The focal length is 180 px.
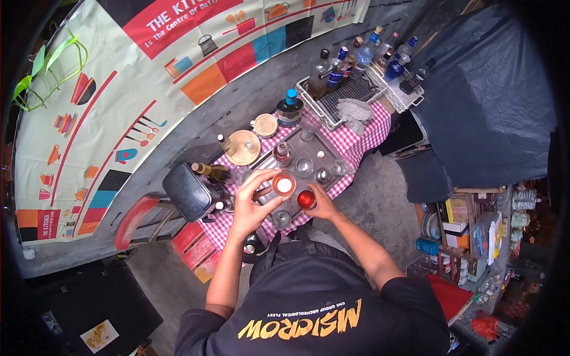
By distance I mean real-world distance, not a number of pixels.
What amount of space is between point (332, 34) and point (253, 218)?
0.674 metres

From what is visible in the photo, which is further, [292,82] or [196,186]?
[292,82]

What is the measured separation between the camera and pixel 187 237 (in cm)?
103.6

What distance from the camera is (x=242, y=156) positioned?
0.777m

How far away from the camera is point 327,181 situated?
0.812 metres

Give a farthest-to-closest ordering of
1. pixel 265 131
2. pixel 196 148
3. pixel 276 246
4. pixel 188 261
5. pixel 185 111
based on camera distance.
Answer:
pixel 188 261
pixel 265 131
pixel 196 148
pixel 276 246
pixel 185 111

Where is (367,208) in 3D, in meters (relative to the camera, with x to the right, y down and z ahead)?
(0.764, 0.328, 1.528)

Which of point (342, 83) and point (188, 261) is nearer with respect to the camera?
point (342, 83)

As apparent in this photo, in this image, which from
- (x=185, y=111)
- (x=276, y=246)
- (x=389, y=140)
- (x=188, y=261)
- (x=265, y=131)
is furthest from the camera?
(x=389, y=140)

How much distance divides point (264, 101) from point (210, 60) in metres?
0.404

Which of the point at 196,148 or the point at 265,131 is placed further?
the point at 265,131

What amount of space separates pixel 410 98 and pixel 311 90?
640mm

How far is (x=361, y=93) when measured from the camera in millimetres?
811

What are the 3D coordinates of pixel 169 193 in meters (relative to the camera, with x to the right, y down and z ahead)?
(-0.403, 0.076, 0.553)

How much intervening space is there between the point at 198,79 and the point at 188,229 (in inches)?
39.20

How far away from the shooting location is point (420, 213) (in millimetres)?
1532

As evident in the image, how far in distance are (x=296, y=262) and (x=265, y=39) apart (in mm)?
569

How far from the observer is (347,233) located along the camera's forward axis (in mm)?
531

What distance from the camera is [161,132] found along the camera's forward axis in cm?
43.3

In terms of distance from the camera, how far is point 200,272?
39.87 inches

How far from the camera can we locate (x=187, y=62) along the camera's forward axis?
0.997 feet

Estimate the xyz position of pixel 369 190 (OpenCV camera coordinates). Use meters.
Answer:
(0.790, 0.166, 1.555)

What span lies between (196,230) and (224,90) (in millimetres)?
905
